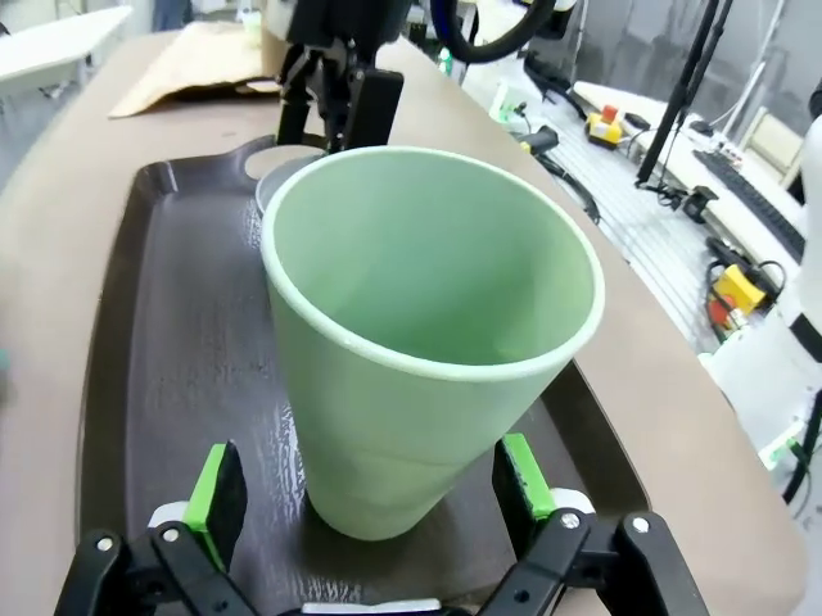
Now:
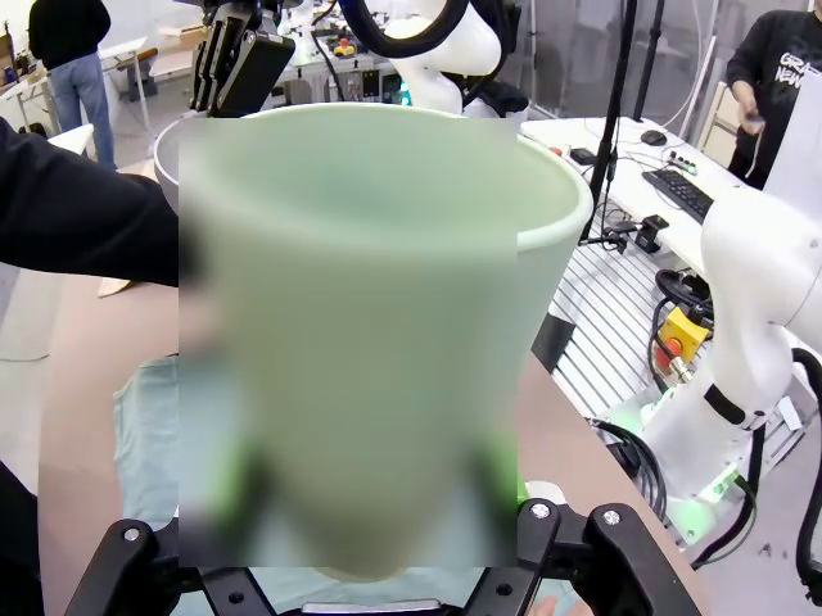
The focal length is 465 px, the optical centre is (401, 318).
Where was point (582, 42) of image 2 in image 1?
[627, 49]
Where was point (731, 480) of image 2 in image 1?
[789, 446]
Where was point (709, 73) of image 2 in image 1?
[752, 96]
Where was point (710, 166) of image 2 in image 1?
[754, 165]
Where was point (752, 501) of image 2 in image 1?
[804, 467]
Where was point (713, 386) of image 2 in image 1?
[801, 316]
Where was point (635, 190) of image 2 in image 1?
[685, 162]
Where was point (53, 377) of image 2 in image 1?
[33, 186]
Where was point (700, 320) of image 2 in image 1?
[756, 281]
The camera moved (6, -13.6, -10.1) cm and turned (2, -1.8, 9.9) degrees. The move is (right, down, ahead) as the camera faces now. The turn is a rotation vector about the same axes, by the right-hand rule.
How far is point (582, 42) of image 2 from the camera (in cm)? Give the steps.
In image 1: (627, 49)
Lens distortion: too large to triangulate
Estimated depth ~ 314.8 cm
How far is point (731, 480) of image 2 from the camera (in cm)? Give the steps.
In image 1: (789, 446)
Lens distortion: too large to triangulate
Estimated depth ~ 49.7 cm
